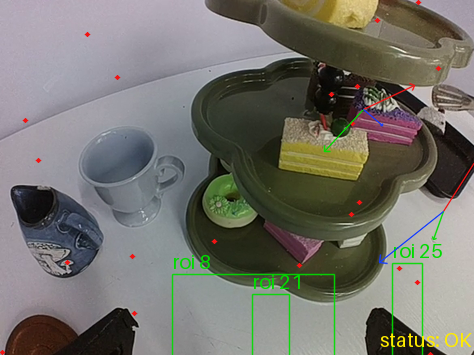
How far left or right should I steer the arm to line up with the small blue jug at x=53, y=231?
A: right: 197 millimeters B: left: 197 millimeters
B: left: 197 millimeters
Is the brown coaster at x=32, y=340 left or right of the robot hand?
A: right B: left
B: left
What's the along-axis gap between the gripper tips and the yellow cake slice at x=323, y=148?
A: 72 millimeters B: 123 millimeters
B: 123 millimeters
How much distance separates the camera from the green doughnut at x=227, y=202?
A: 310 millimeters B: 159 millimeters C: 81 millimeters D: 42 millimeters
A: 310 millimeters
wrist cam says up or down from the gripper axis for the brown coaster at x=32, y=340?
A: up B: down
B: down
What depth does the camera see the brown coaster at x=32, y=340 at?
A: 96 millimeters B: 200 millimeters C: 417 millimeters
B: 200 millimeters
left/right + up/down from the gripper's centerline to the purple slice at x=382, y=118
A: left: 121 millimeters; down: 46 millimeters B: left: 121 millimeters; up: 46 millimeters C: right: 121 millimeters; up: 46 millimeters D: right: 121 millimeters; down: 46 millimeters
C: right: 121 millimeters; up: 46 millimeters
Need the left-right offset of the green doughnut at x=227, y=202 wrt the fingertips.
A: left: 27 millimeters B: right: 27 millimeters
A: left: 27 millimeters
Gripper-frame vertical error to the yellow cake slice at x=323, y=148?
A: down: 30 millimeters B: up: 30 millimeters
B: up: 30 millimeters
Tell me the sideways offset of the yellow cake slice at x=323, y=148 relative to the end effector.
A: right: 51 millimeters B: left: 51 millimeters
A: right: 51 millimeters
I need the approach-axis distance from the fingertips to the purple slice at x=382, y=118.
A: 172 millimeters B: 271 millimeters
A: 172 millimeters
